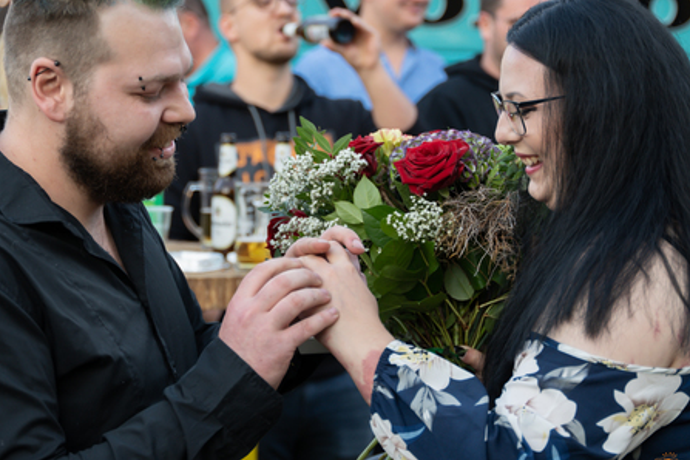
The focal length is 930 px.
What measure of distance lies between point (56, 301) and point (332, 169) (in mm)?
673

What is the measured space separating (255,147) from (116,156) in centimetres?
244

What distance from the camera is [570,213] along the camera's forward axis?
1715 millimetres

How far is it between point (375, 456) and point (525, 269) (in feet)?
2.31

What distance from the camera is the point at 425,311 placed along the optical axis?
2.03 metres

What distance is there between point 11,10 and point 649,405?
4.58 ft

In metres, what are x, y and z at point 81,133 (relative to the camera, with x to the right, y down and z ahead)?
(-0.51, -0.19, 1.78)

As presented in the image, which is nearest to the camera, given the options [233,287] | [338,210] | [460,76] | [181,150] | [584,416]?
[584,416]

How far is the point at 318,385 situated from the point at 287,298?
6.55 feet

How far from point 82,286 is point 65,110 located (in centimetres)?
34

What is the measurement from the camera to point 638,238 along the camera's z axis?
5.32 ft

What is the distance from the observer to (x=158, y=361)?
182cm

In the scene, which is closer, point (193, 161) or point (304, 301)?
point (304, 301)

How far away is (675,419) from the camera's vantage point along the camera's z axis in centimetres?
163

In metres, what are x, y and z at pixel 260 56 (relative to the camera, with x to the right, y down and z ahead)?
(-0.41, -0.84, 4.47)

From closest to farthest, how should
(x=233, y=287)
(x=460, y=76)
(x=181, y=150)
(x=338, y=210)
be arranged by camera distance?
(x=338, y=210) < (x=233, y=287) < (x=181, y=150) < (x=460, y=76)

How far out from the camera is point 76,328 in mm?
1651

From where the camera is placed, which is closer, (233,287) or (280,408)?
(280,408)

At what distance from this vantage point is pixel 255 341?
5.64ft

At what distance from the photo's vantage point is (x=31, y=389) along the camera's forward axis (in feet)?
5.10

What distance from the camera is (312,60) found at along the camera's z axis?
531cm

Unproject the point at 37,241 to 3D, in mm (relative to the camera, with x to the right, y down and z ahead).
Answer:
(-562, 21, 1703)

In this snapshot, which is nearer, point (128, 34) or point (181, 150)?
point (128, 34)
